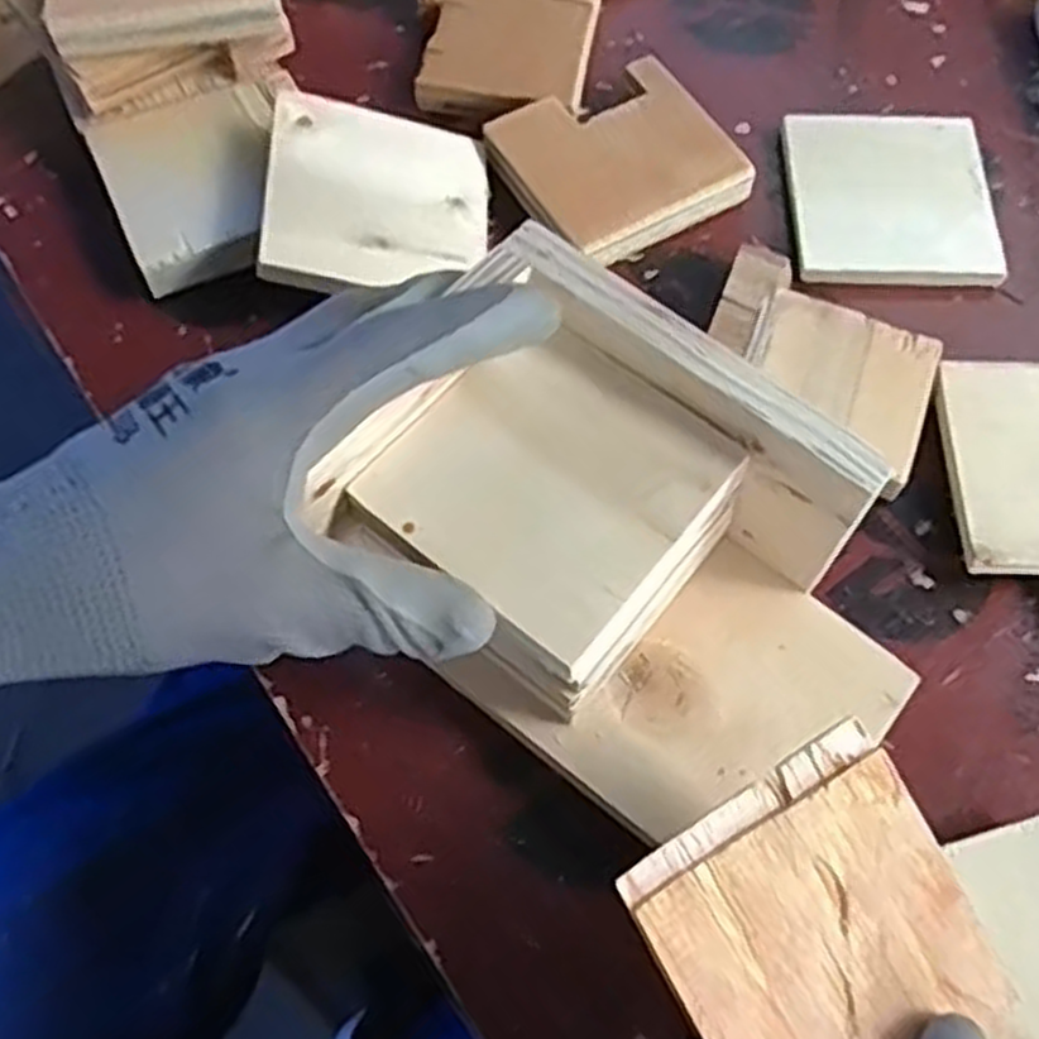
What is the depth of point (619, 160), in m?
0.437
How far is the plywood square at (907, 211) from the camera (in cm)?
45.8
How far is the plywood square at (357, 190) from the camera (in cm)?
41.8
